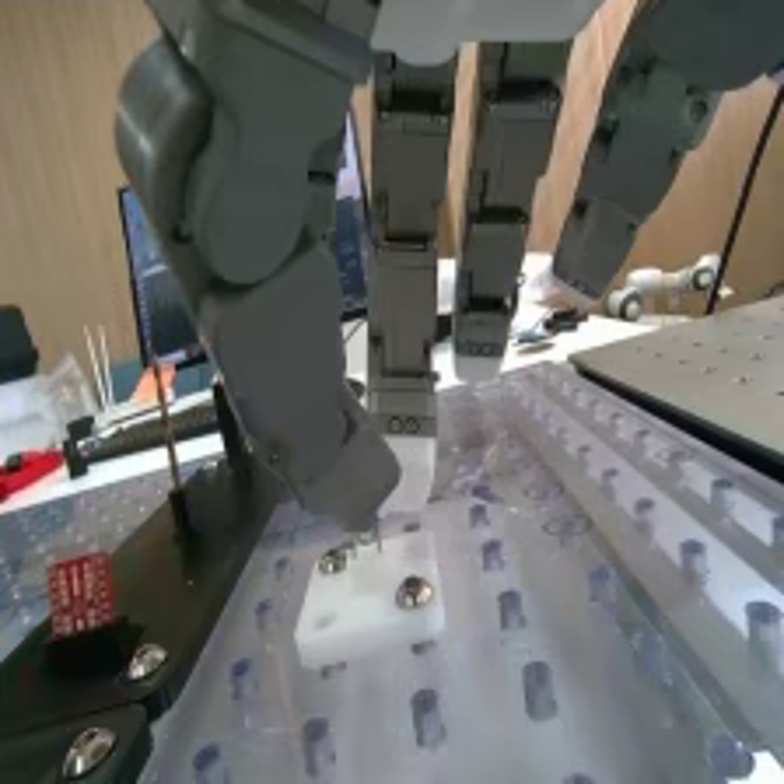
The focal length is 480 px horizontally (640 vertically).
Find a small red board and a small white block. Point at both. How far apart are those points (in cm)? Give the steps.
Small red board: pixel (78, 589), depth ≈ 14.3 cm
Small white block: pixel (351, 614), depth ≈ 12.7 cm
Gap across the image ≈ 8.4 cm
Depth gap = 14.3 - 12.7 = 1.6 cm
Distance = sqrt(gap across the image^2 + depth gap^2) = sqrt(8.4^2 + 1.6^2) = 8.6 cm
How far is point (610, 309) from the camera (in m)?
2.35
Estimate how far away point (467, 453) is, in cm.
22.9
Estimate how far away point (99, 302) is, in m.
2.68
